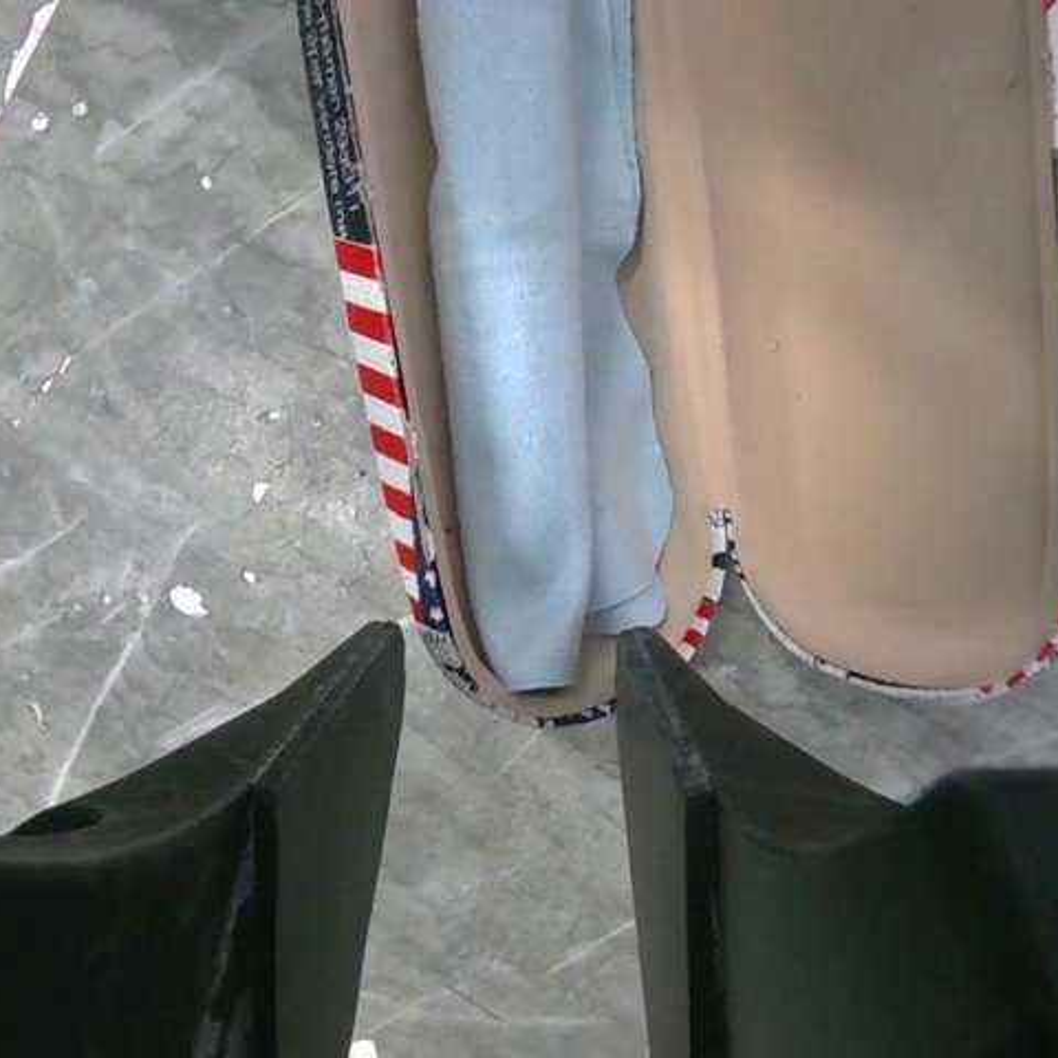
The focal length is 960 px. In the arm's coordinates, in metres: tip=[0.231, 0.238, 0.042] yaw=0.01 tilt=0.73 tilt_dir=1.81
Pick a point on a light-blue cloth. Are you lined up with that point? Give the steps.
Light-blue cloth: pixel (565, 483)
Going straight down, the gripper lands at: (509, 644)
Offset right in the picture ≈ 0.010 m
Offset up in the picture ≈ 0.026 m
Picture right, in the arm's axes = (cos(yaw), sin(yaw)) = (cos(0.01), sin(0.01)) = (1.000, 0.010)
Picture up, in the arm's axes = (-sin(yaw), cos(yaw)) = (-0.010, 1.000)
Move = offset right × picture right + offset up × picture up = 0.010 × (1.000, 0.010) + 0.026 × (-0.010, 1.000) = (0.010, 0.026) m
New position = tip + move = (0.231, 0.238) + (0.010, 0.026) = (0.241, 0.264) m
Length of the move = √(0.010² + 0.026²) = 0.028 m
Lined up (within 0.02 m)? 0.028 ≥ 0.02, so no
